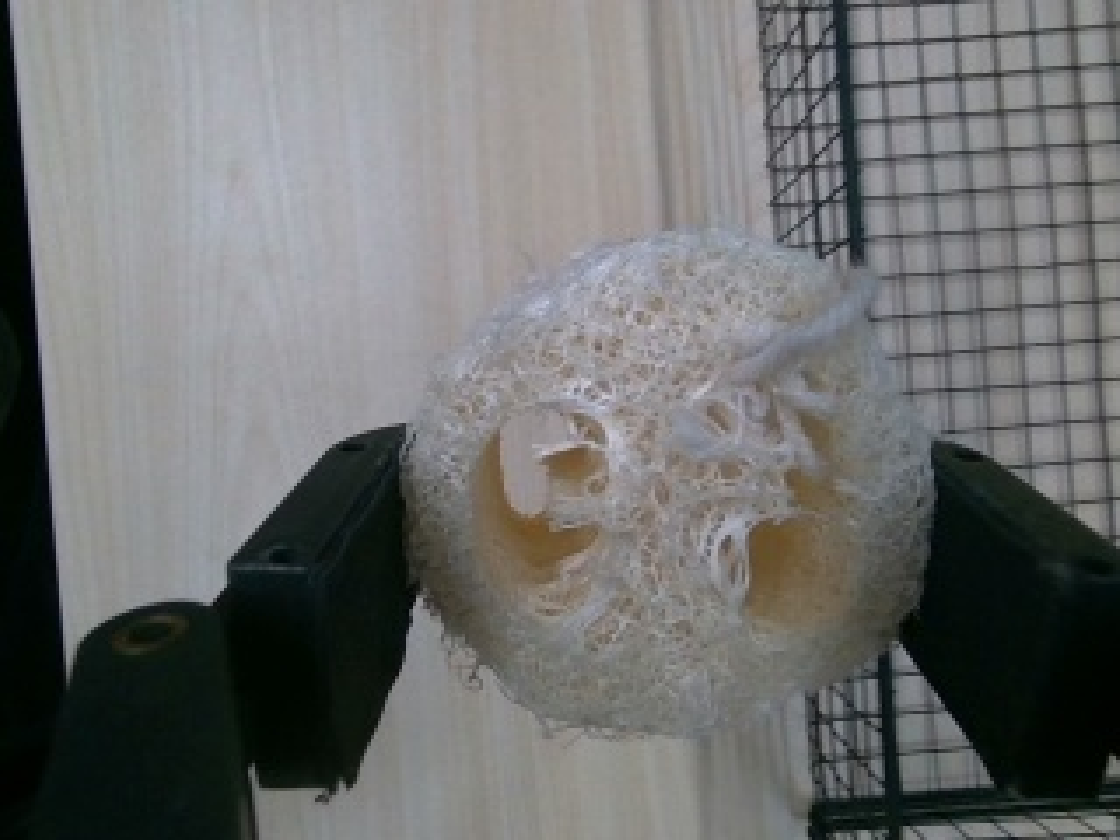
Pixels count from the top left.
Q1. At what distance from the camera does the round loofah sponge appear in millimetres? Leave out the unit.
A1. 69

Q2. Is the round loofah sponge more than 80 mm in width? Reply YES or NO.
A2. NO

